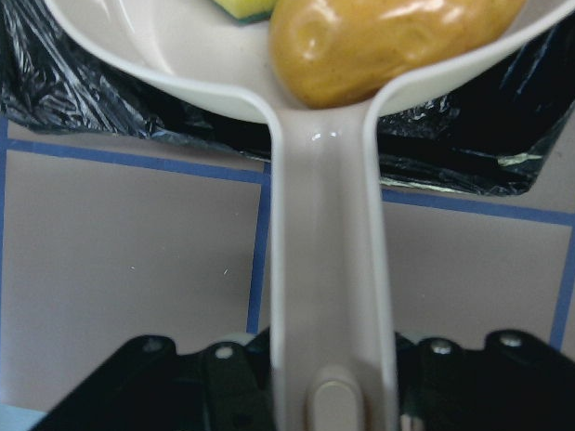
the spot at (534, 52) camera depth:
23.1 cm.
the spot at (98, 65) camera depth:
24.9 cm.
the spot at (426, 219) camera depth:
33.6 cm.
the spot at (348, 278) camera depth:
13.0 cm.
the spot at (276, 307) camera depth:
11.9 cm.
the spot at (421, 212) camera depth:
33.6 cm.
